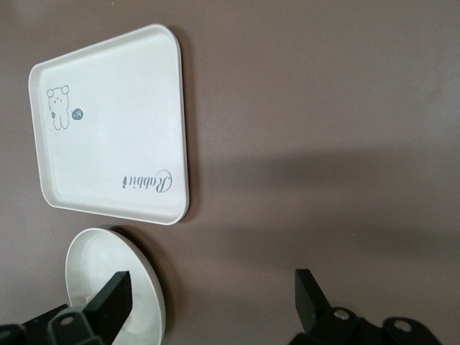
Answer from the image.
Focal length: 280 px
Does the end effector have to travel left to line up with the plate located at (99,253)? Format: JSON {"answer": true}
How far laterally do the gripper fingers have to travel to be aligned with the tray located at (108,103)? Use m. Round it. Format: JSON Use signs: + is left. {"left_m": 0.15}
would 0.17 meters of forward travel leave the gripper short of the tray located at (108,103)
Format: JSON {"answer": true}
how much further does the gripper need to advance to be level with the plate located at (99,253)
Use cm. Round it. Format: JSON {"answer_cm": 24}
